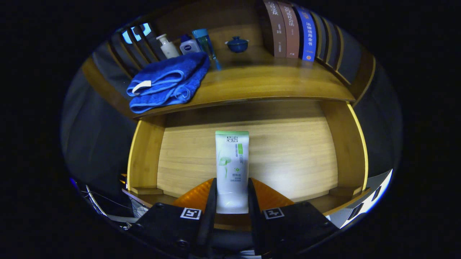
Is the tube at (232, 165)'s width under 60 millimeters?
yes
